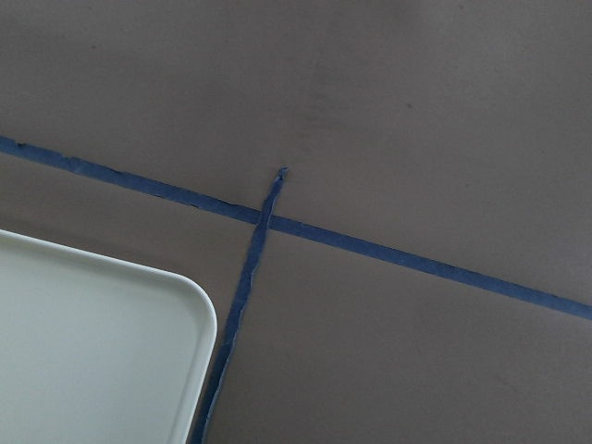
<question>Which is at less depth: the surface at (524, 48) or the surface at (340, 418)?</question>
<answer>The surface at (340, 418).</answer>
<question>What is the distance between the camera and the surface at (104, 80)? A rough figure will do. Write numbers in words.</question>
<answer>Twenty-nine centimetres.</answer>
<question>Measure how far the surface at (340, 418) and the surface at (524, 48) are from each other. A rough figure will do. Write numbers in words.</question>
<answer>Thirty-one centimetres.</answer>
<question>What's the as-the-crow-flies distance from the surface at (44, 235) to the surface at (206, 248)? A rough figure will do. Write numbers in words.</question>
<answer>Ten centimetres.</answer>
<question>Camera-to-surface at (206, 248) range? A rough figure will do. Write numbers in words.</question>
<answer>Twenty-nine centimetres.</answer>
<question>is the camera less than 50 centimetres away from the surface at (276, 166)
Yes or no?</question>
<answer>Yes.</answer>
